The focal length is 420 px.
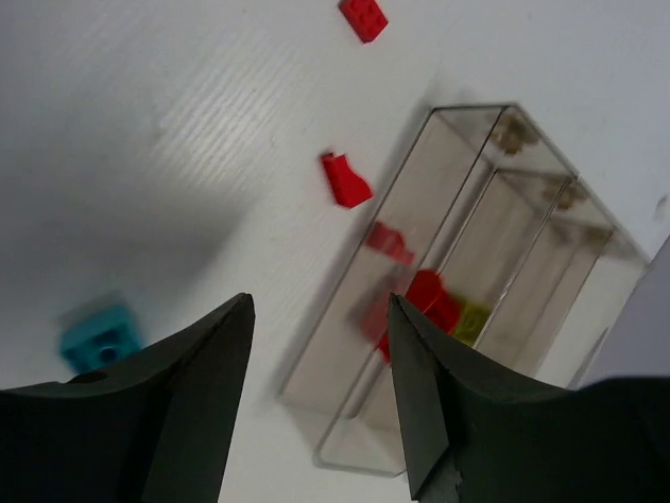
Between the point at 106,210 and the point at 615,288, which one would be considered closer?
the point at 106,210

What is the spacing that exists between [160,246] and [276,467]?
0.183m

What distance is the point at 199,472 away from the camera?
92mm

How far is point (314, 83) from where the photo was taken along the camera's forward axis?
0.232 metres

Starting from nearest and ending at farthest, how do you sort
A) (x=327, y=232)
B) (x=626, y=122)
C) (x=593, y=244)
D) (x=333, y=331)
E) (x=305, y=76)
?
(x=305, y=76)
(x=327, y=232)
(x=333, y=331)
(x=593, y=244)
(x=626, y=122)

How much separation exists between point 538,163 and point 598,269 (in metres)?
0.228

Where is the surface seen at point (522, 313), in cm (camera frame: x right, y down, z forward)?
(17.6, 5.8, 38.5)

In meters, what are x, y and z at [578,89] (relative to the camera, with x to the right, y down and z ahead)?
(0.200, -0.133, 0.340)

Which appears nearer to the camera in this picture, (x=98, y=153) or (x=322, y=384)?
(x=98, y=153)

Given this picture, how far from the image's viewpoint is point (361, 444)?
0.285 m

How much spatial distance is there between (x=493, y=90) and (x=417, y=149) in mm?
78

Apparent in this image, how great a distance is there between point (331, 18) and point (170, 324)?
190 mm

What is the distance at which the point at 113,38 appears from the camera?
183 millimetres

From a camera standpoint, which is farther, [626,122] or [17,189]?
[626,122]

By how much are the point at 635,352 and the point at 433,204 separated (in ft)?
1.094

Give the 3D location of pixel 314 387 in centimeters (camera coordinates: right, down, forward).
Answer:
(-1.4, 9.6, 29.2)

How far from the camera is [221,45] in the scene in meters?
0.204

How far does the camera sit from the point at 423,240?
303 mm

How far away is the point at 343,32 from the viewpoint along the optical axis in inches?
9.12

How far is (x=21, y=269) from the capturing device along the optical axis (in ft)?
0.621

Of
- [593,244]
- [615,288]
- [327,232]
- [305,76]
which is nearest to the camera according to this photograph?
[305,76]

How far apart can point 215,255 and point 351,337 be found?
11.8 centimetres

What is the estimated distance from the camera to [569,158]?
361mm
